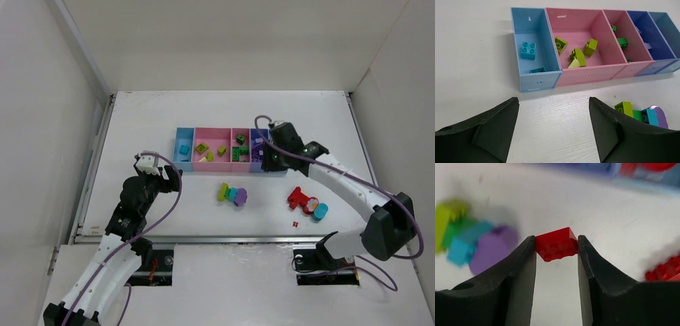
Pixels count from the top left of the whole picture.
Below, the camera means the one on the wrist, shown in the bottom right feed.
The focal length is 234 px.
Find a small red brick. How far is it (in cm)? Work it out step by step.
Position in the image: (555, 242)
Edges: (552, 231), (560, 258)
Apparent size = sqrt((560 - 552)^2 + (258 - 231)^2) = 28 px
Real size: about 1.7 cm
Distance from the camera = focal length * real size / apparent size = 234 * 1.7 / 28 = 14.2 cm
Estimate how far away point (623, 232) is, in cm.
27.0
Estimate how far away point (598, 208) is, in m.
0.268
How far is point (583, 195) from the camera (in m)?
0.267
